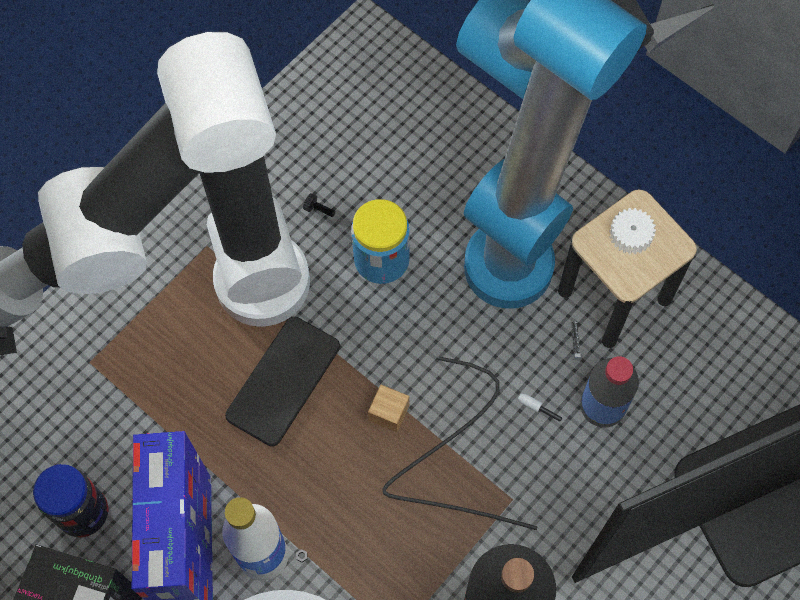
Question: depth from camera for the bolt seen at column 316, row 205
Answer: 5.6 feet

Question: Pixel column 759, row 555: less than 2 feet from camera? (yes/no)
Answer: No

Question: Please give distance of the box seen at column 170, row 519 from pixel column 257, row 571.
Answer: 0.5 feet

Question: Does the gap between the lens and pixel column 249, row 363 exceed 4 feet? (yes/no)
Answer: Yes

